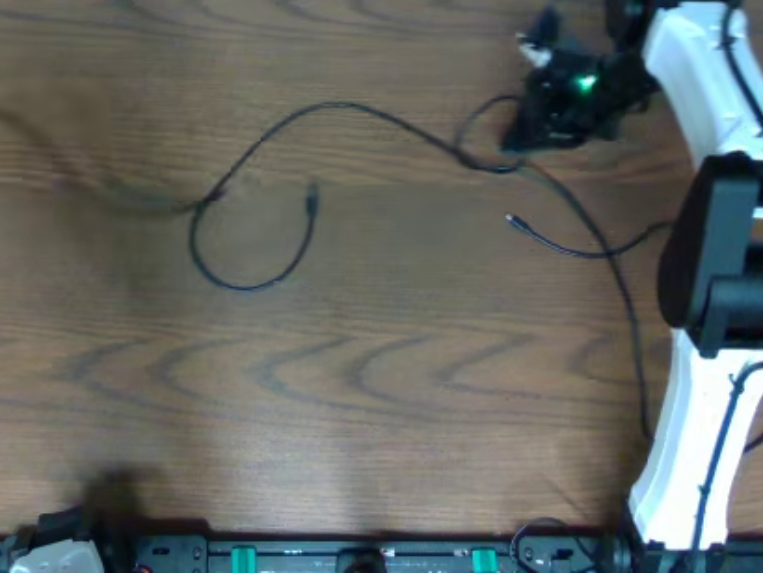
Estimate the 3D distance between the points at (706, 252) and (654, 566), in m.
0.281
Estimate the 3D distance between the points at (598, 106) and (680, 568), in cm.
40.2
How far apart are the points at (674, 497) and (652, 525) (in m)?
0.035
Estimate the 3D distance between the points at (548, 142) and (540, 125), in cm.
2.8
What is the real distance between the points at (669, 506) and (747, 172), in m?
0.274
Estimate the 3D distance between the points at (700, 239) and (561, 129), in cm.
28.4
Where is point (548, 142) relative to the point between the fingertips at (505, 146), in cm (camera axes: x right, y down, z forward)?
2.0, 0.6, -8.5
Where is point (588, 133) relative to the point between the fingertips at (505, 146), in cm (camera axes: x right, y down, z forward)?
6.0, -0.4, -8.4
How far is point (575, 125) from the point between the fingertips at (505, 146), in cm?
10.4
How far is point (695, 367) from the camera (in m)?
0.586
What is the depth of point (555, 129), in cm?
80.1
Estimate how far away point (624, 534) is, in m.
0.711
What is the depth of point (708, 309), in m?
0.558
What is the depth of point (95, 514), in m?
0.715
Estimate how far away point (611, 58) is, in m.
0.768
